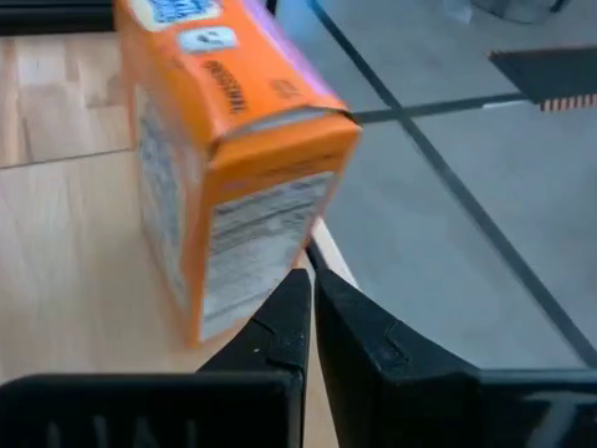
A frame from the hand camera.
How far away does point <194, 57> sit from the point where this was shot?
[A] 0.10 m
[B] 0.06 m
[A]
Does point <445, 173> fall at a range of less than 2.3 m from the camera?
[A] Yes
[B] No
[A]
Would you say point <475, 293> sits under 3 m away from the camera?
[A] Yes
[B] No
[A]
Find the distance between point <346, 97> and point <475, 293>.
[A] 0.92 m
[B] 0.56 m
[A]
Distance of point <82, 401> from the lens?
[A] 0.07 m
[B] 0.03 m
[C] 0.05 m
[B]
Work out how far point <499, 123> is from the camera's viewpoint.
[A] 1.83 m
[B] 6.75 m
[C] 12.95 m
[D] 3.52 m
[A]
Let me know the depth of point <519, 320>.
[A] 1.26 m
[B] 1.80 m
[A]
